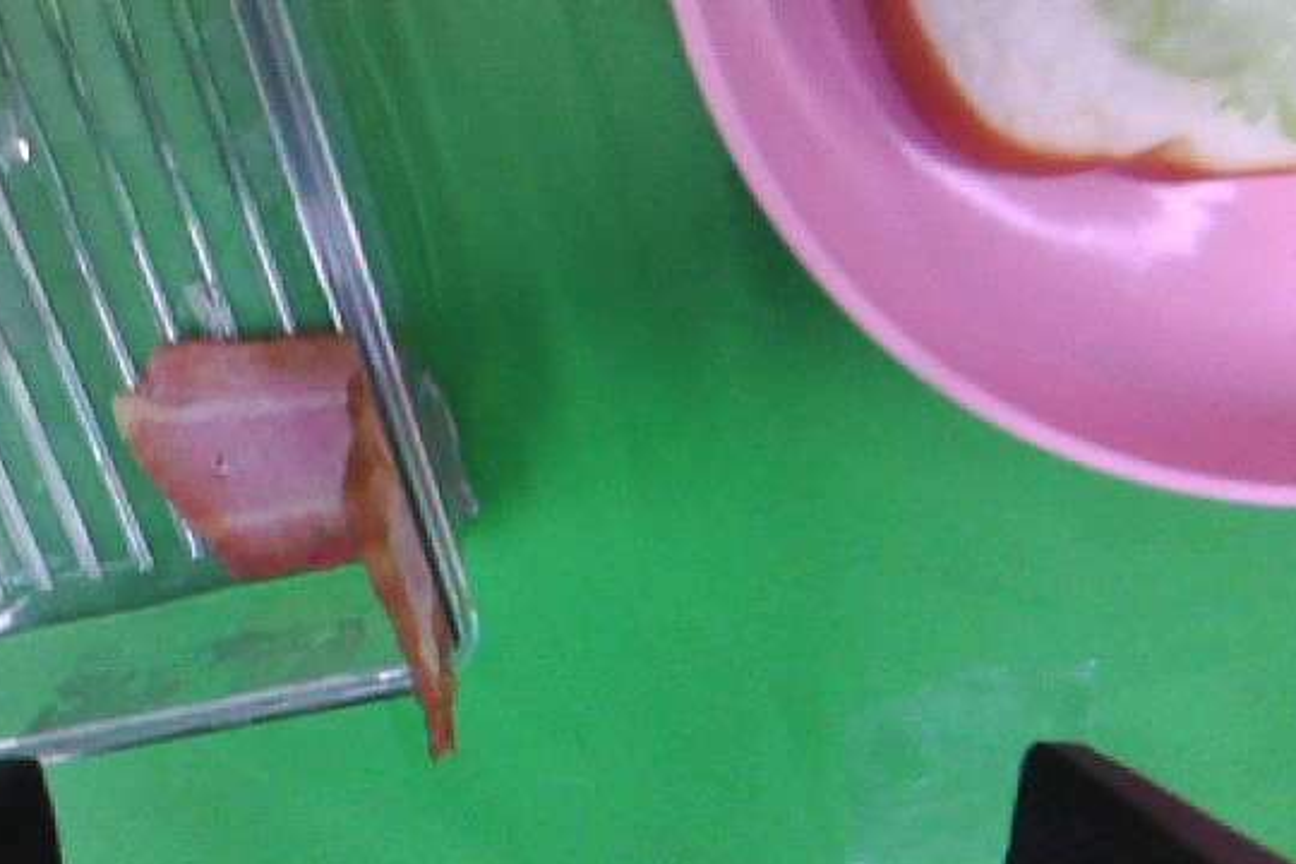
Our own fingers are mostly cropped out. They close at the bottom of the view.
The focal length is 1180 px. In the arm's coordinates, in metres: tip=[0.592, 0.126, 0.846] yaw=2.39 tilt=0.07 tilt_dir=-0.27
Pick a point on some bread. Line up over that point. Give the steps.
Bread: pixel (1035, 85)
Going straight down, the gripper lands at: (560, 459)
Offset right in the picture ≈ 0.069 m
Offset up in the picture ≈ 0.070 m
Picture right, in the arm's axes = (cos(yaw), sin(yaw)) = (cos(2.39), sin(2.39)) = (-0.731, 0.683)
Picture up, in the arm's axes = (-sin(yaw), cos(yaw)) = (-0.683, -0.731)
Move = offset right · picture right + offset up · picture up = 0.069 · (-0.731, 0.683) + 0.070 · (-0.683, -0.731) = (-0.098, -0.004) m
Goal = tip + move = (0.592, 0.126) + (-0.098, -0.004) = (0.494, 0.122) m
Length of the move = √((-0.098)² + (-0.004)²) = 0.098 m
Lined up before moving (within 0.02 m)? 0.098 ≥ 0.02, so no
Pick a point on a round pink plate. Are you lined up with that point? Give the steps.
Round pink plate: pixel (1117, 313)
Going straight down, the gripper lands at: (560, 459)
Offset right in the picture ≈ 0.092 m
Offset up in the picture ≈ 0.034 m
Picture right, in the arm's axes = (cos(yaw), sin(yaw)) = (cos(2.39), sin(2.39)) = (-0.731, 0.683)
Picture up, in the arm's axes = (-sin(yaw), cos(yaw)) = (-0.683, -0.731)
Move = offset right · picture right + offset up · picture up = 0.092 · (-0.731, 0.683) + 0.034 · (-0.683, -0.731) = (-0.090, 0.038) m
Goal = tip + move = (0.592, 0.126) + (-0.090, 0.038) = (0.502, 0.164) m
Length of the move = √((-0.090)² + 0.038²) = 0.098 m
Lined up (within 0.02 m)? 0.098 ≥ 0.02, so no
